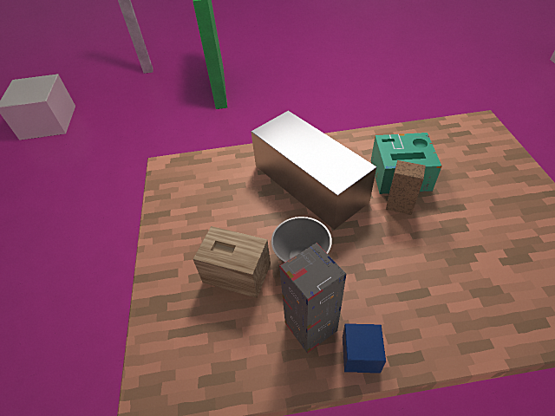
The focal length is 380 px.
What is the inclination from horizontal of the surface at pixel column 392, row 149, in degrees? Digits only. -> 2
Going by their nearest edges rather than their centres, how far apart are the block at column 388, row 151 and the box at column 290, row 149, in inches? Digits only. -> 1.2
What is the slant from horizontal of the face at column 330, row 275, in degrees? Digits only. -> 0
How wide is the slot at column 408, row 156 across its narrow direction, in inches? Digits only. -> 0.7
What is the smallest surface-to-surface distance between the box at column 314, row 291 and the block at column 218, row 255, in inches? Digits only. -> 2.3
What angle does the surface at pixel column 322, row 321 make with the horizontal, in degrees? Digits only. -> 90
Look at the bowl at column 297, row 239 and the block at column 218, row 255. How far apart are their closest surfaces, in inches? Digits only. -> 0.2
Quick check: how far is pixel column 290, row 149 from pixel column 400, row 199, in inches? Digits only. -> 8.1
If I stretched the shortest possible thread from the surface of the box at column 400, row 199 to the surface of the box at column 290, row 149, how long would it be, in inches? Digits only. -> 1.2
